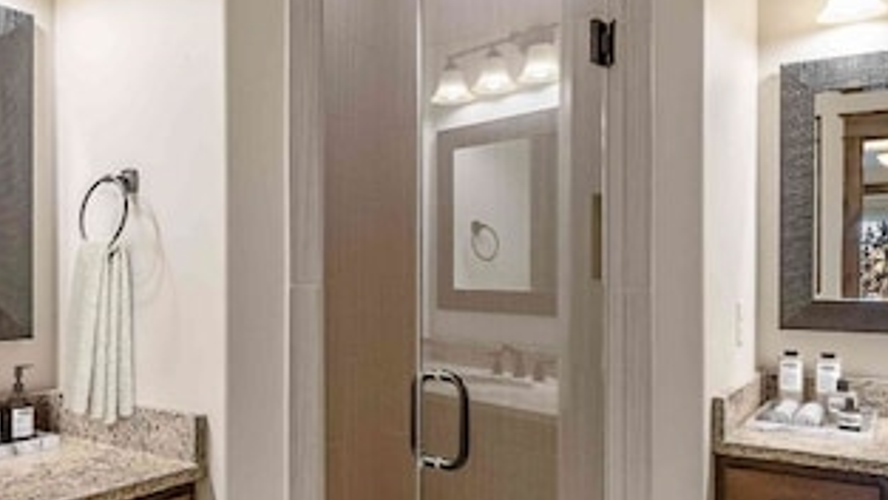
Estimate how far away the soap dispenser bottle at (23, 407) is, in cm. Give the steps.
Endpoints: (16, 365), (25, 441)
Actual span ≈ 18.6 cm
Span in the image = √((25 − 16)² + (441 − 365)²) = 77 px
Focal length ≈ 780 px
Depth = focal length × actual span ÷ span in the image = 780 × 18.6 ÷ 77 = 188.4 cm
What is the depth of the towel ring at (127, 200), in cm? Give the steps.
Endpoints: (135, 169), (109, 244)
Actual span ≈ 19.1 cm
Span in the image = √((135 − 109)² + (244 − 169)²) = 79 px
Depth = focal length × actual span ÷ span in the image = 780 × 19.1 ÷ 79 = 188.6 cm
